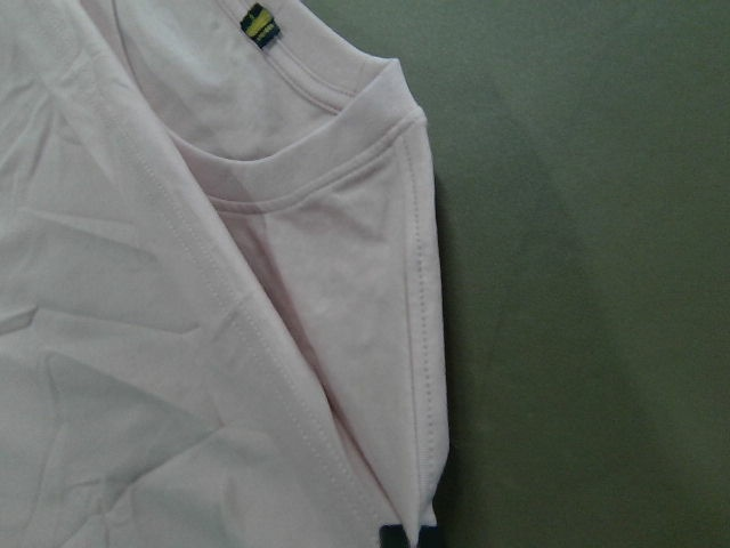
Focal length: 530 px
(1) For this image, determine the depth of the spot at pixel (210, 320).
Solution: 20.2 cm
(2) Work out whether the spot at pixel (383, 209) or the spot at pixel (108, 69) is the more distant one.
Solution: the spot at pixel (108, 69)
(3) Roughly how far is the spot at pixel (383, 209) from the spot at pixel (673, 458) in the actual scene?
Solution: 13.1 cm
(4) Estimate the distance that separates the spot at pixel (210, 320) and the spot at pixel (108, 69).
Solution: 11.5 cm
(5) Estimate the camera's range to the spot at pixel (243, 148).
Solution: 21.1 cm
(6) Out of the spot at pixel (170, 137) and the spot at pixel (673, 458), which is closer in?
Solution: the spot at pixel (673, 458)
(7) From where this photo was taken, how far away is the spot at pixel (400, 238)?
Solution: 18.5 cm
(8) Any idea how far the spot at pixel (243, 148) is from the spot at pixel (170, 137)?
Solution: 3.0 cm
